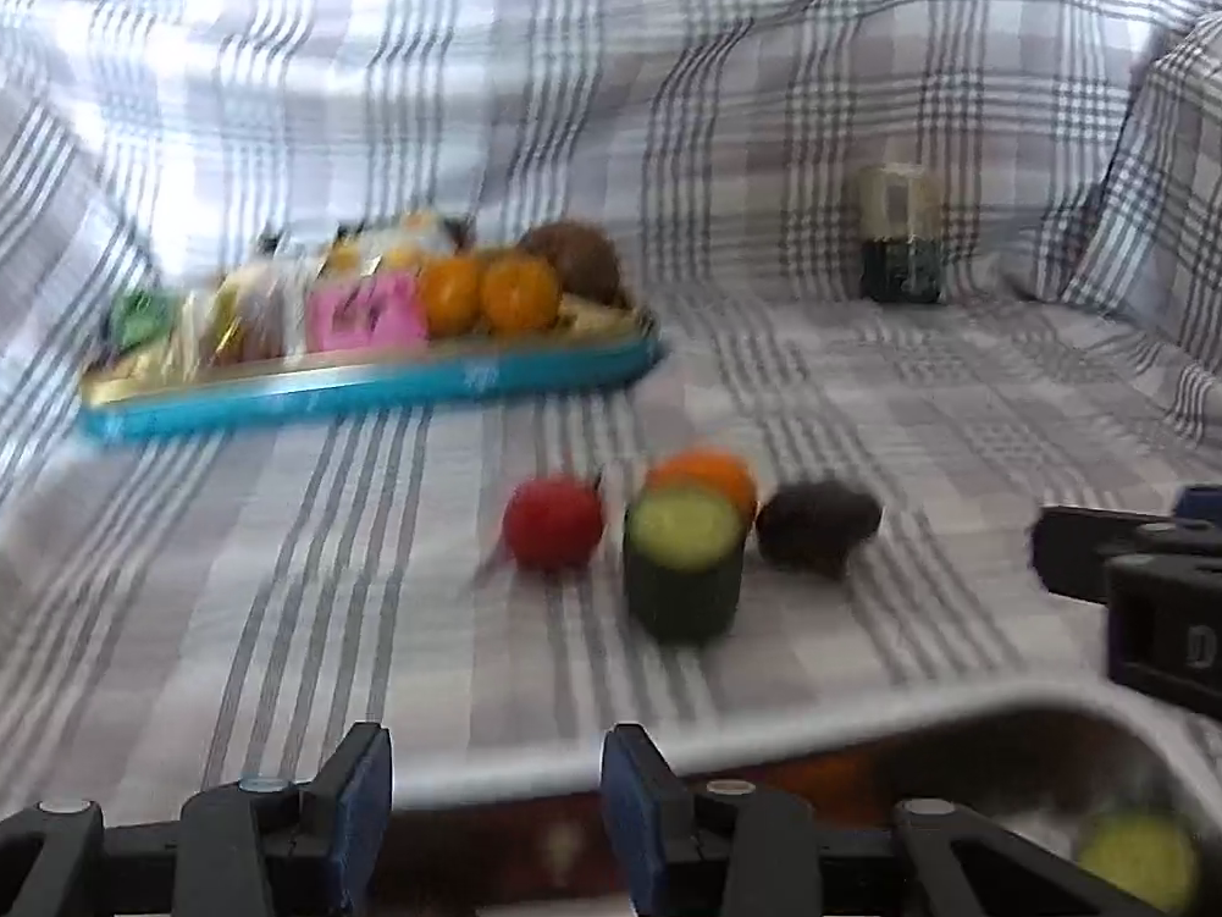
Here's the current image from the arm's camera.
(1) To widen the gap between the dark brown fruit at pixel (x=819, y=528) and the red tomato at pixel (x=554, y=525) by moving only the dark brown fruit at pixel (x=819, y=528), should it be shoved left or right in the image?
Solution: right
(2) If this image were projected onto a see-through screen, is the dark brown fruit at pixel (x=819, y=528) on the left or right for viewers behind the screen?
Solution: left
